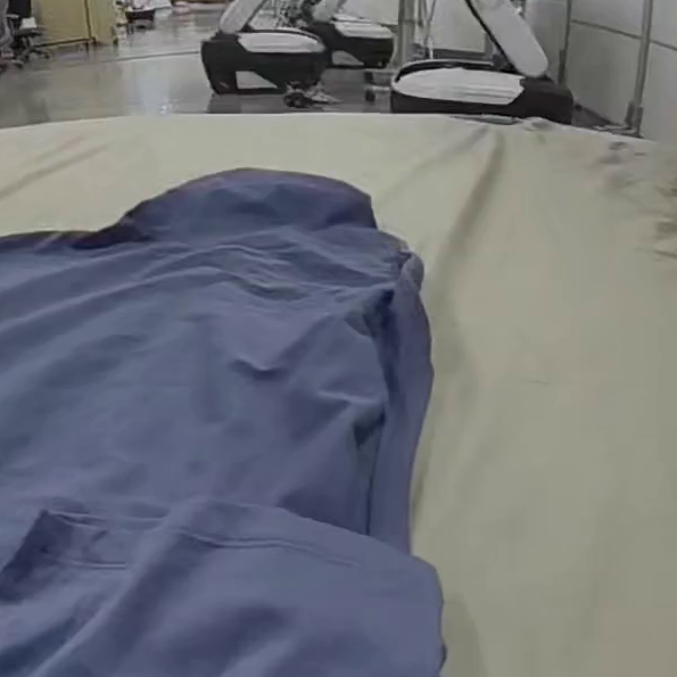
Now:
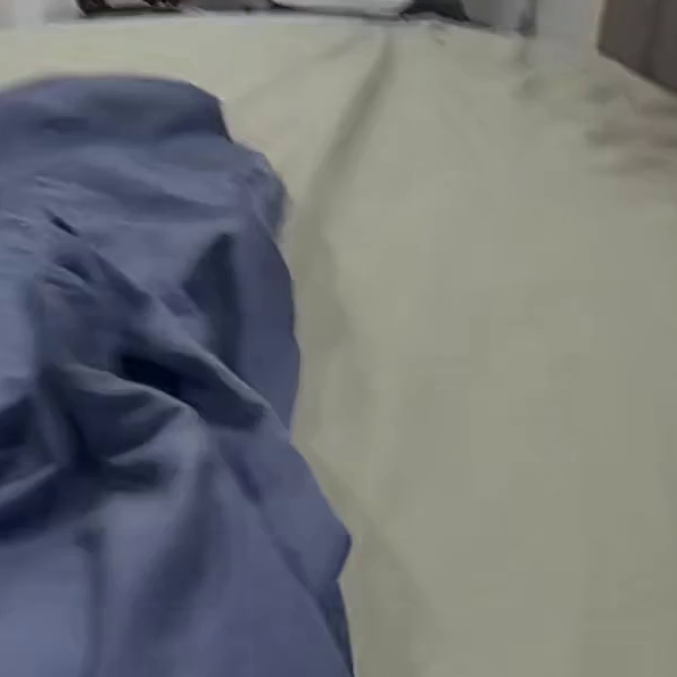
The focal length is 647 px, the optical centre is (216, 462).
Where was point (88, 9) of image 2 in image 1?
[219, 90]
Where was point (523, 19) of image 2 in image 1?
[631, 107]
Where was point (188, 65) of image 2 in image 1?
[339, 163]
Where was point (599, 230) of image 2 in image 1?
[651, 300]
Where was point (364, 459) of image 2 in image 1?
[476, 426]
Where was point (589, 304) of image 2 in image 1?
[633, 349]
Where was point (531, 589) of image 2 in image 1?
[573, 496]
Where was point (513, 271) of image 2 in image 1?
[581, 327]
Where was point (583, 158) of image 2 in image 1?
[649, 246]
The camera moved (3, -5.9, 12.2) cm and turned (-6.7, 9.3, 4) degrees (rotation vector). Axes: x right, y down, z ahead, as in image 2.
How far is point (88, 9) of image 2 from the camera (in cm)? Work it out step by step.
Same point in image 1: (219, 90)
Lens distortion: too large to triangulate
Depth by eye ≈ 303.6 cm
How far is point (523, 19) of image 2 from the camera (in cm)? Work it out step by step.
Same point in image 1: (631, 107)
Lens distortion: too large to triangulate
Depth by eye ≈ 251.4 cm
